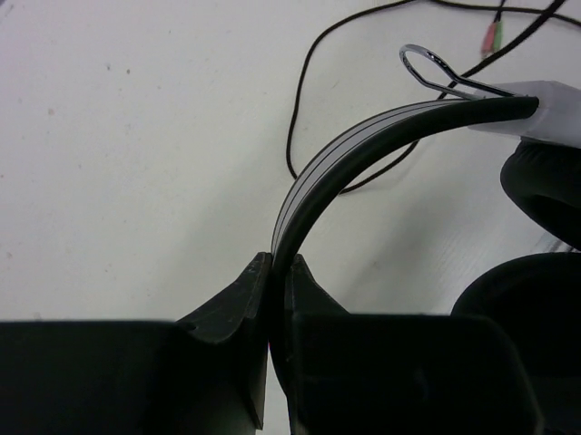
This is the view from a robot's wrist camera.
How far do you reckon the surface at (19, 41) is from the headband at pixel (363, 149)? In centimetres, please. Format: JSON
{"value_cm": 54.6}
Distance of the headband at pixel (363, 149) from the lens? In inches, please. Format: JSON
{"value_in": 4.6}
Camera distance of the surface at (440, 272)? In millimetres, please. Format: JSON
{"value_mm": 366}
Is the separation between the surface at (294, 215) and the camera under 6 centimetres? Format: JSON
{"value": false}
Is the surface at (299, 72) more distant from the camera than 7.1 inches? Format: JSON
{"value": true}
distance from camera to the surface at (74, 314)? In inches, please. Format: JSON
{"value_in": 15.6}
